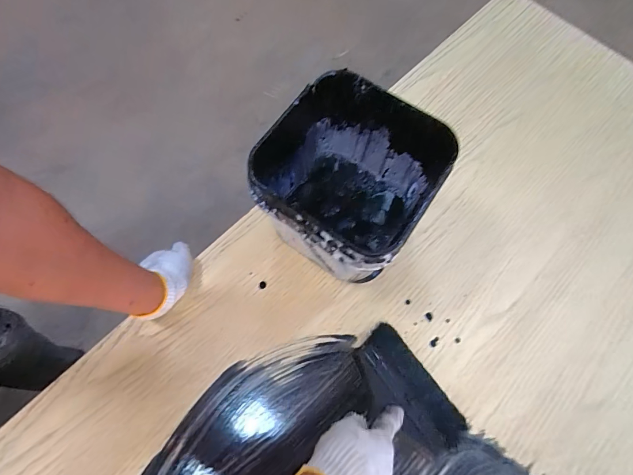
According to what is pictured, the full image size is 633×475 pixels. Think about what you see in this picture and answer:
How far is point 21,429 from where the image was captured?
460mm

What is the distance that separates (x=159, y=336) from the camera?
50.9 centimetres

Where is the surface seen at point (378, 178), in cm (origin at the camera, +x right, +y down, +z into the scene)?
(10.2, -9.7, 56.9)

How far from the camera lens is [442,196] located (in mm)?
604

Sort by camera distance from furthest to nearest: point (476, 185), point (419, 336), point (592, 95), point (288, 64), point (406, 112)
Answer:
point (288, 64), point (592, 95), point (476, 185), point (419, 336), point (406, 112)

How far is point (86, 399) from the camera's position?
47.8 centimetres

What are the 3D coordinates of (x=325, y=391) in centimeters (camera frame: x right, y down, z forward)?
(1.3, 22.3, 49.5)

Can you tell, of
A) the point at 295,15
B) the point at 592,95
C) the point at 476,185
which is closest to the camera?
the point at 476,185

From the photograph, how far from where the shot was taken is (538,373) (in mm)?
506

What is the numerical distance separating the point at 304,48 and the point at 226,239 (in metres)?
0.864

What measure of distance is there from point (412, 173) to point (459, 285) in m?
0.199

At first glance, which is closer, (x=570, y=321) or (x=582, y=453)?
(x=582, y=453)

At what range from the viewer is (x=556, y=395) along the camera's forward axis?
49.6 centimetres

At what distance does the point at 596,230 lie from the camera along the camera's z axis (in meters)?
0.586

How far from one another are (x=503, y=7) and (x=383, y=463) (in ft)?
3.051

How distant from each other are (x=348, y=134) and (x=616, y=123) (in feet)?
1.860

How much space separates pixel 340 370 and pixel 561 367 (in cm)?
32.9

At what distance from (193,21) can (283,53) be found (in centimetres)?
35.0

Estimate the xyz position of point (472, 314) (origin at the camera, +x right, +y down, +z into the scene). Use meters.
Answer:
(0.245, 0.121, 0.538)

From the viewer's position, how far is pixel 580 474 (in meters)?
0.469

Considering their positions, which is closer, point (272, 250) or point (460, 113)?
point (272, 250)

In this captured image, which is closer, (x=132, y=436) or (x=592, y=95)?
(x=132, y=436)

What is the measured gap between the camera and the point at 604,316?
1.756 feet
